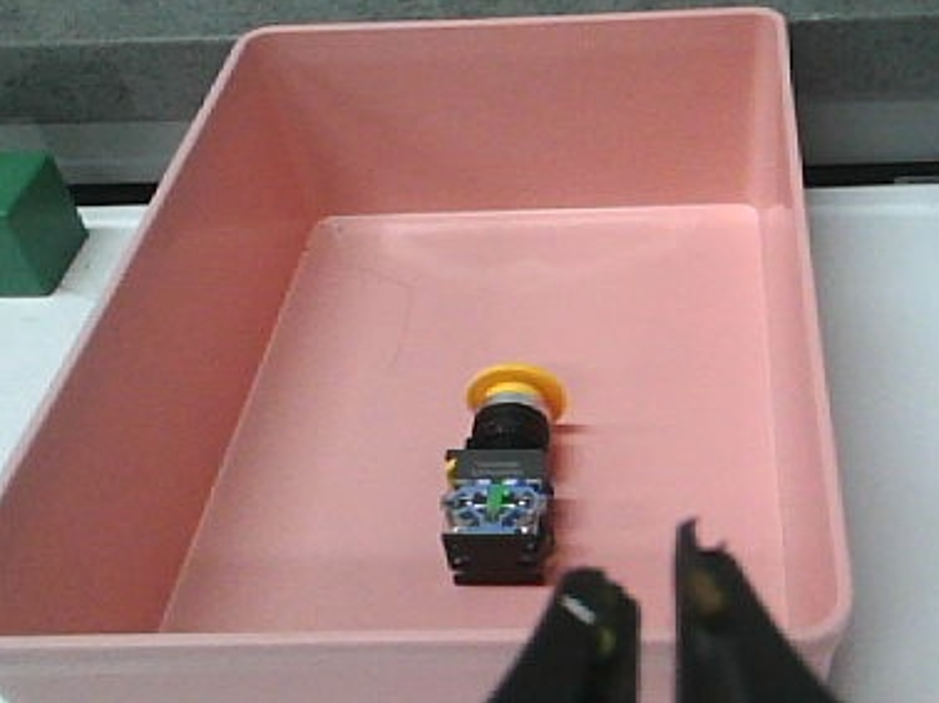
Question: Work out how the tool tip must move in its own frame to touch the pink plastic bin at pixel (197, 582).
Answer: Left by 0.160 metres, then down by 0.174 metres, then forward by 0.283 metres.

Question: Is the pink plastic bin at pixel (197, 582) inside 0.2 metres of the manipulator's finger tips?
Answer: No.

